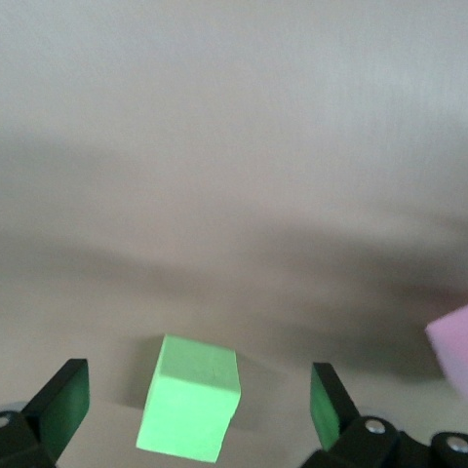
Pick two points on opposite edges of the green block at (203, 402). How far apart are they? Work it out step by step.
Physical size ≈ 6.1 cm
Endpoints: (149, 390), (235, 410)
Size in the image = √((235 - 149)² + (410 - 390)²) = 88 px
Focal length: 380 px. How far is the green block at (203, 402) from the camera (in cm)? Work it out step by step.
Depth = focal length × physical size / size in the image = 380 × 6.1 / 88 = 26.3 cm
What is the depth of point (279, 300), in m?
0.30
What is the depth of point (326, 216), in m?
0.28
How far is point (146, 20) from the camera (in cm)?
24.0
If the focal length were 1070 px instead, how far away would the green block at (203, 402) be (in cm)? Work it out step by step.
Depth = focal length × physical size / size in the image = 1070 × 6.1 / 88 = 74.2 cm
